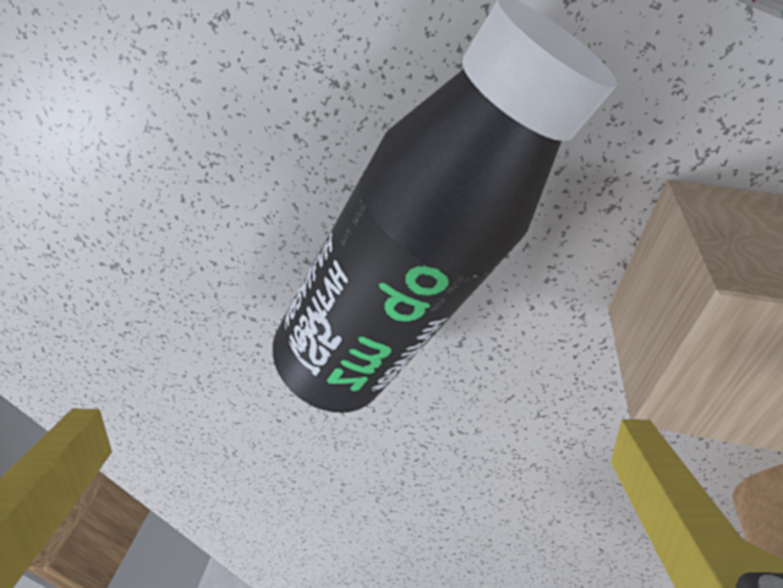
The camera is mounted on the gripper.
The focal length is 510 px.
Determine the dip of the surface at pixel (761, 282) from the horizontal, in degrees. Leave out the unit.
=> 90
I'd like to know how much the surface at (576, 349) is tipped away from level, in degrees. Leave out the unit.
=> 0
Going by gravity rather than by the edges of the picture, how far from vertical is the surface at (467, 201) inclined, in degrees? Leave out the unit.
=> 70
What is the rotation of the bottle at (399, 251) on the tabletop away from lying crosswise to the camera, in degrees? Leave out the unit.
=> 62
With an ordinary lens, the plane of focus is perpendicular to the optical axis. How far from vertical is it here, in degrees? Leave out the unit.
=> 48
